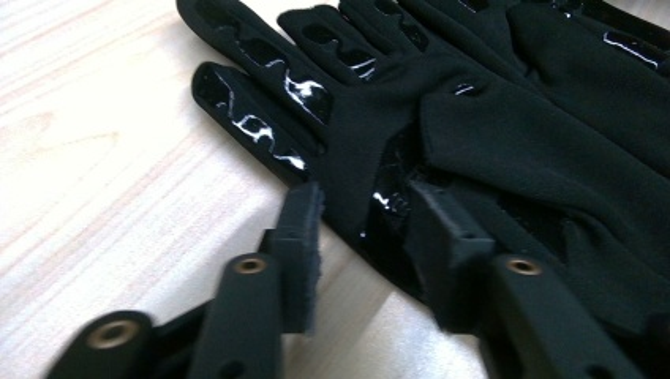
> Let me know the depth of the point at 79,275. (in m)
0.101 m
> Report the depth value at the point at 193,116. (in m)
0.127 m
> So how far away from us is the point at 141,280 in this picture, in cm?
10.4 cm
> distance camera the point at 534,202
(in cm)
11.8 cm
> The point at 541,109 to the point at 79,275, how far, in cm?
17.5 cm
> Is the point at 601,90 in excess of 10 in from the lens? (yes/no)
no
